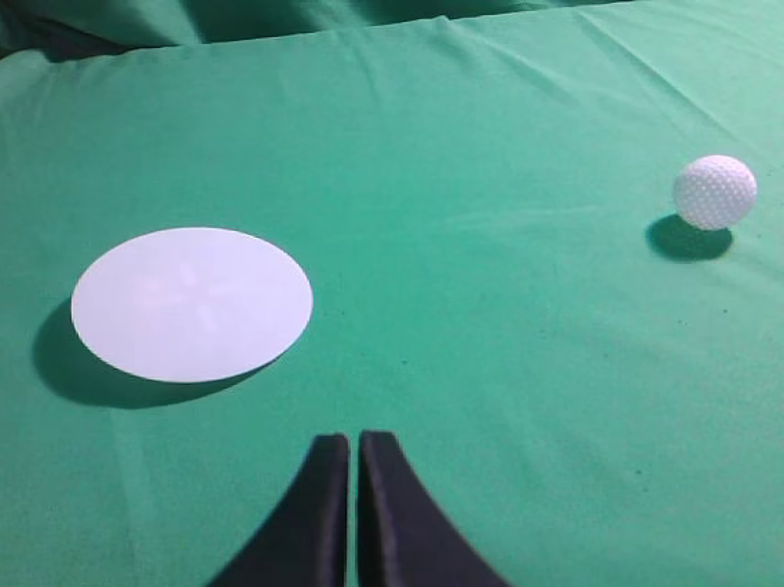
Query: To slide the white dimpled ball away from the centre of the photo, which side of it should you push on, left or right?
Result: left
Query: Where should a highlight box go to cover the white dimpled ball, right or left?
Result: right
